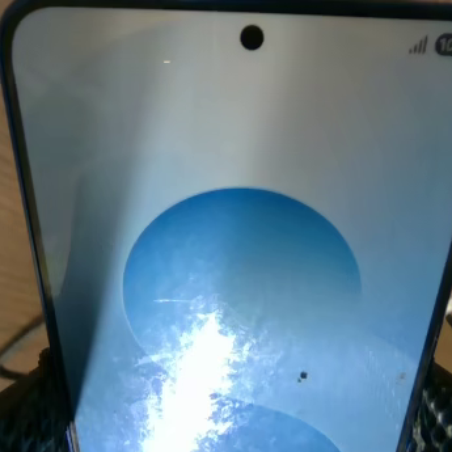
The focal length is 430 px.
> Please say distance from gripper finger tip until the phone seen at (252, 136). (in mm) Number only.
56
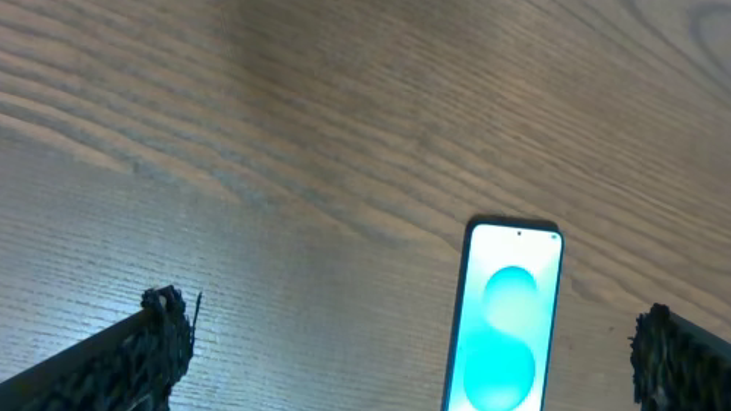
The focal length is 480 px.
> Please say distance from gripper finger tip until the phone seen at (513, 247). (in mm) Number only.
240
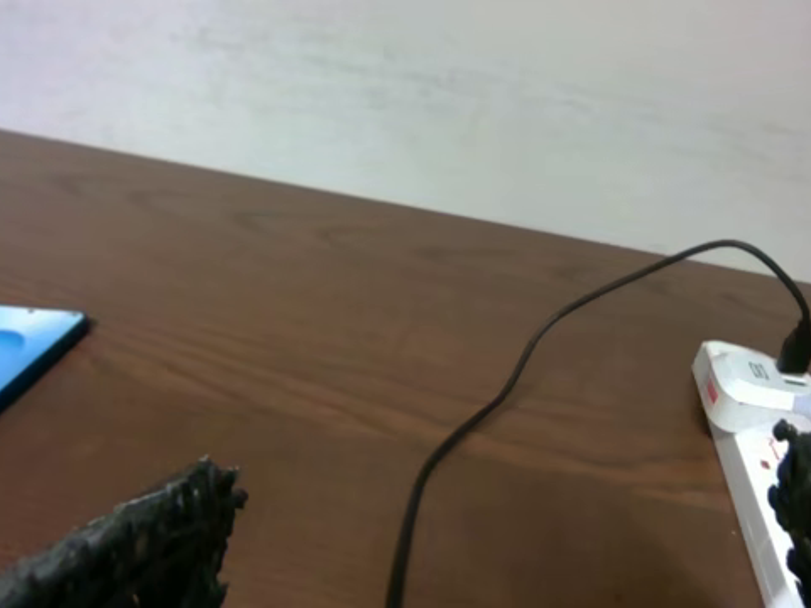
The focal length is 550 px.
> Please say distance from gripper finger tip until the phone. (in mm) Number only.
389
